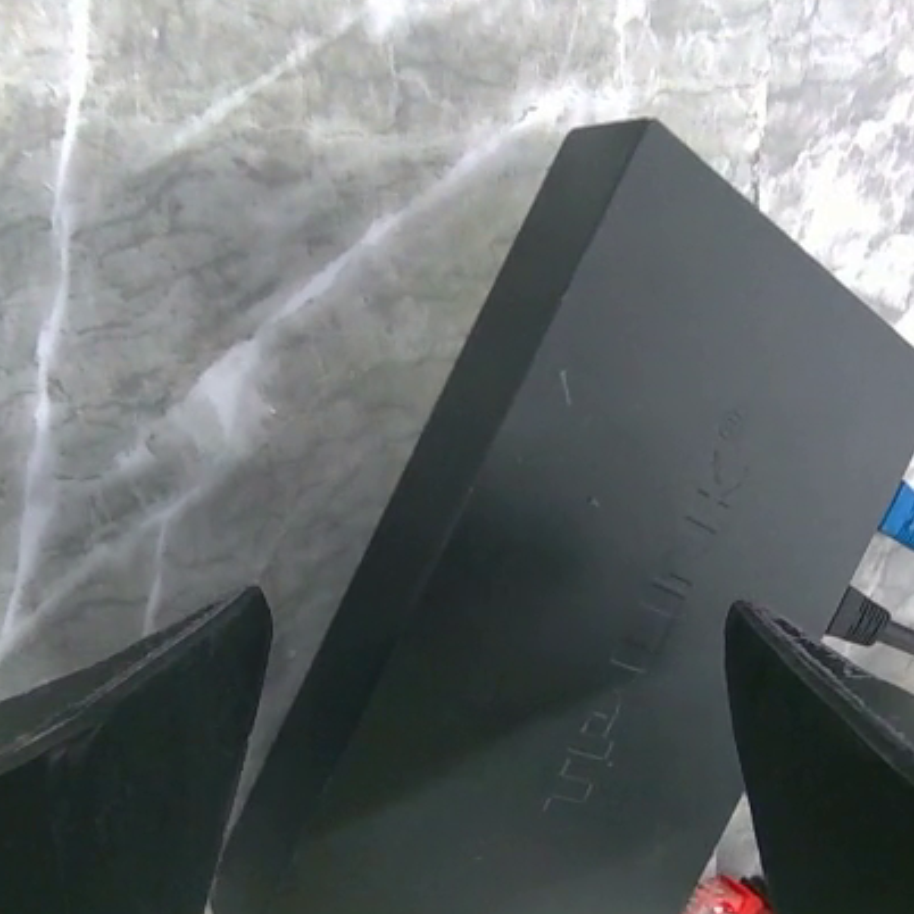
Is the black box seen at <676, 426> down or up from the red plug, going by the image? Up
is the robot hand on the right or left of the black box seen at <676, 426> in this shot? Left
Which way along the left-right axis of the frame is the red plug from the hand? Right
